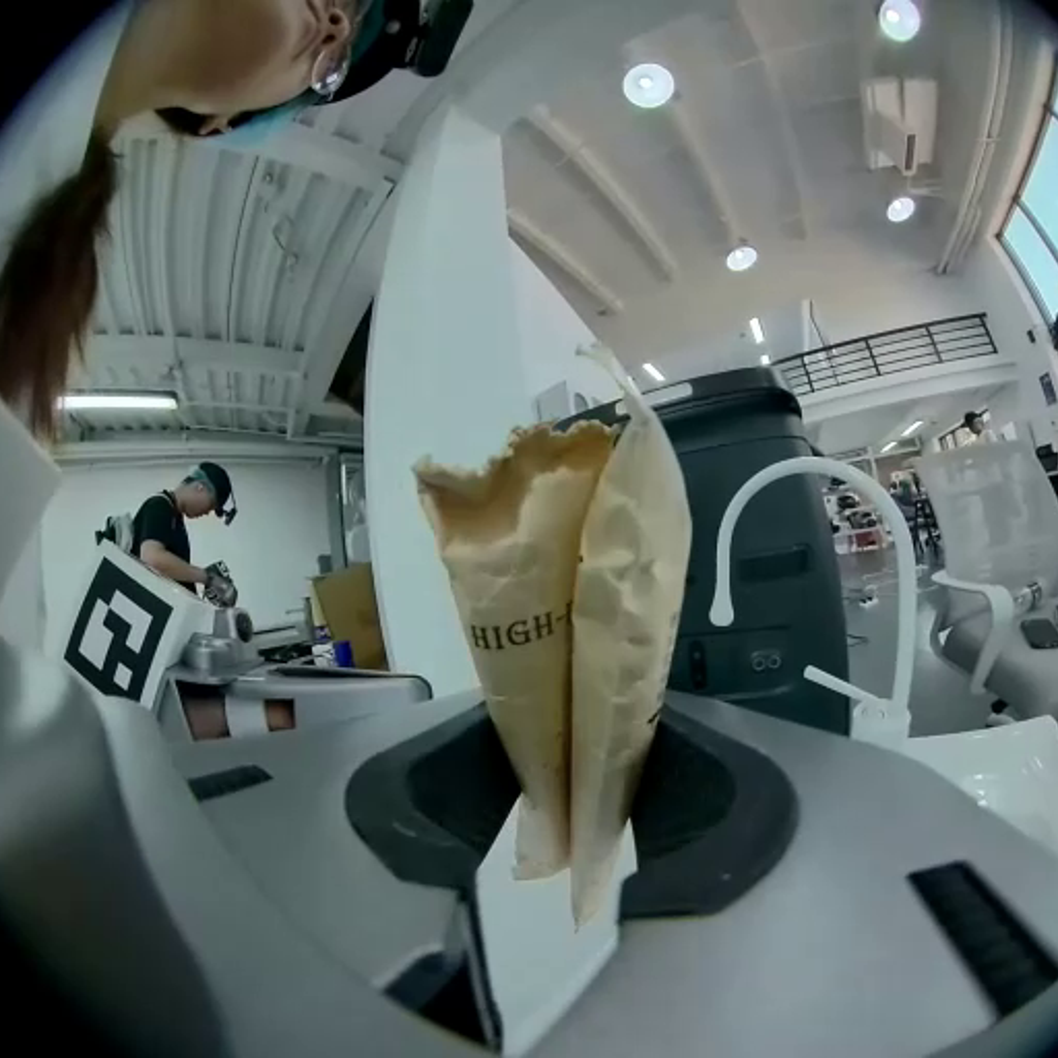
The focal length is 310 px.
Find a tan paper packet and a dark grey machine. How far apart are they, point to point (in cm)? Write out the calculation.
Tan paper packet: at (637, 523), depth ~ 6.5 cm
Dark grey machine: at (728, 424), depth ~ 49.2 cm
Gap in the image plane ~ 31.7 cm
Depth gap = 49.2 - 6.5 = 42.7 cm
Total distance = sqrt(gap in the image plane**2 + depth gap**2) = sqrt(31.7**2 + 42.7**2) = 53.2 cm
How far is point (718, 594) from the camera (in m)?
0.357
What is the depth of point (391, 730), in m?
0.064
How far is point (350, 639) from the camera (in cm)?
114.3
